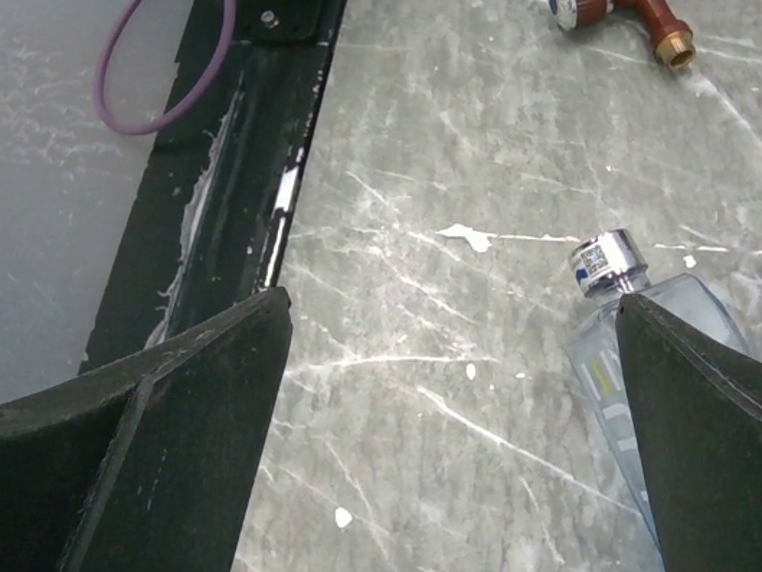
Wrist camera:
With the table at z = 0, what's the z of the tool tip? The tips are 8.6 inches up.
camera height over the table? It's 14.2 inches up.
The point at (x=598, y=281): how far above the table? Its height is 2.8 inches.
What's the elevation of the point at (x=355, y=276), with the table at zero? Its height is 0.0 inches.
